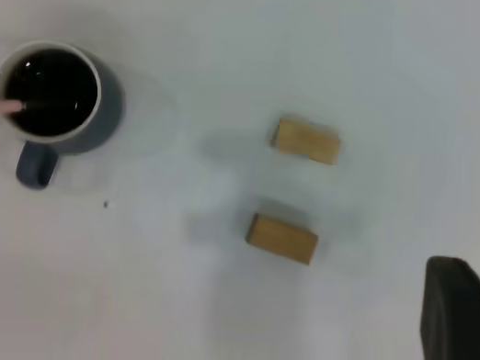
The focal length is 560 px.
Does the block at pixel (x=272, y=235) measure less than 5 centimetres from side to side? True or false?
True.
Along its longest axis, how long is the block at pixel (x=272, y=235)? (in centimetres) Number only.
6.2
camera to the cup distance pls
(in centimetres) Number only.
48.0
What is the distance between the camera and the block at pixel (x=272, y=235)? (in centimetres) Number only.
50.9
